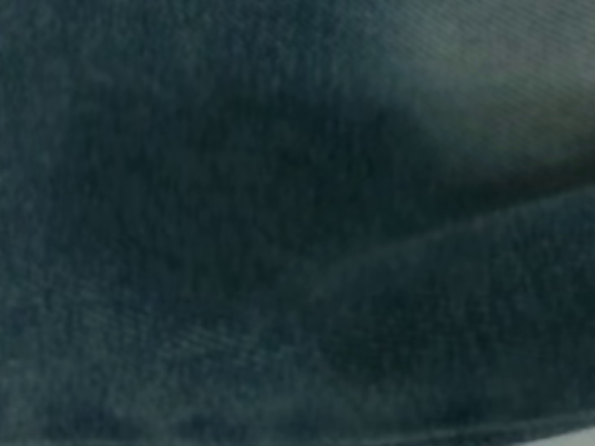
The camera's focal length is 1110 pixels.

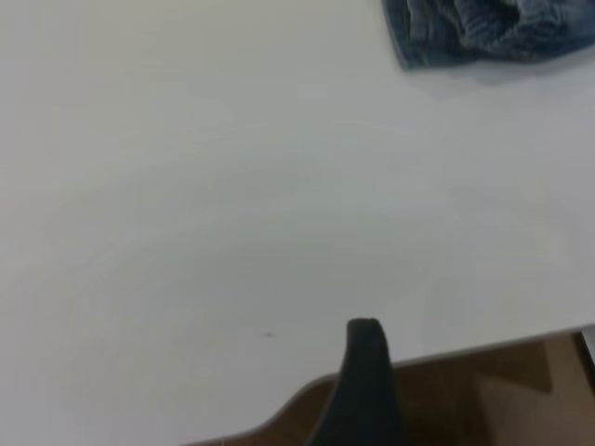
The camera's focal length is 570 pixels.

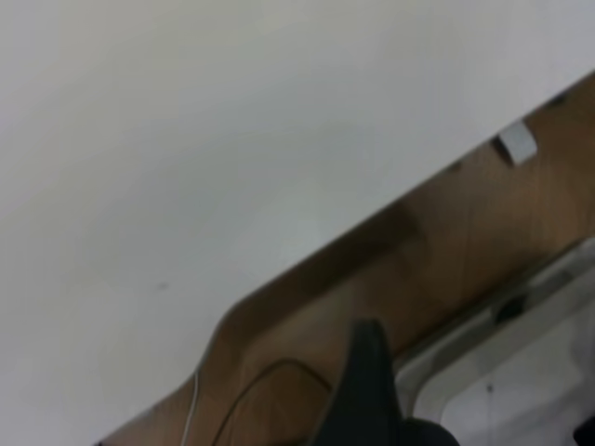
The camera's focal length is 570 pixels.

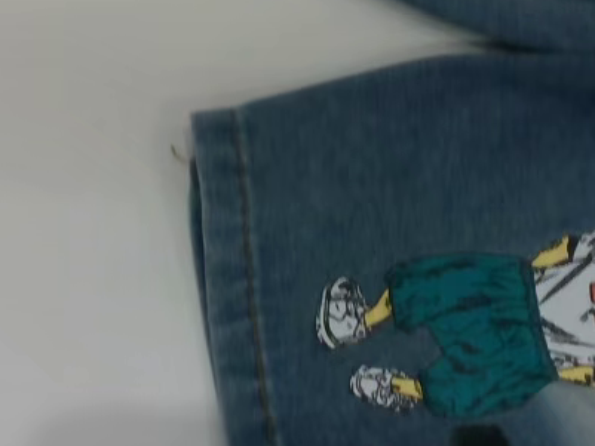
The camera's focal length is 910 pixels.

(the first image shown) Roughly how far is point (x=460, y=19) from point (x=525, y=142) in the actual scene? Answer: My estimate is 19mm.
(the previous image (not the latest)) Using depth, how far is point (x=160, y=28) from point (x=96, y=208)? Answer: 128mm
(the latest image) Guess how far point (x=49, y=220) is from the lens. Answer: About 300mm from the camera.
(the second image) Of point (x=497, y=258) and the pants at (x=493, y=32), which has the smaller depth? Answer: Should be point (x=497, y=258).
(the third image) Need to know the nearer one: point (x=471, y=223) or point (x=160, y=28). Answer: Point (x=160, y=28) is closer to the camera.
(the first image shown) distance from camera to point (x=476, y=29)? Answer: About 153mm.
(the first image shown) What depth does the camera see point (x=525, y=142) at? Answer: It's about 152mm away.
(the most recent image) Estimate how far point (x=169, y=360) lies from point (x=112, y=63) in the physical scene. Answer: Close to 104mm.
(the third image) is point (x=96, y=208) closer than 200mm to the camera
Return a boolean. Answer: False
